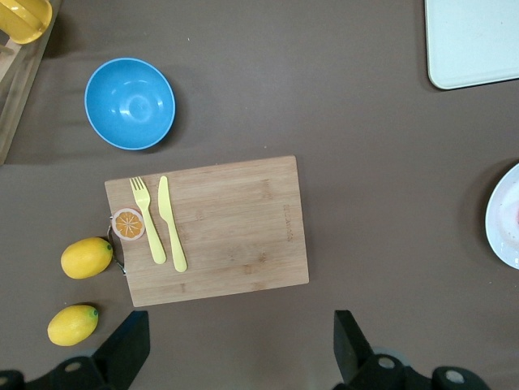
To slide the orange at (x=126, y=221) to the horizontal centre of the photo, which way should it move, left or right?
Right.
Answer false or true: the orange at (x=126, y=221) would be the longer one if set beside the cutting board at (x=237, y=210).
False.
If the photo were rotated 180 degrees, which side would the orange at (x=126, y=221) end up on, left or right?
Right.
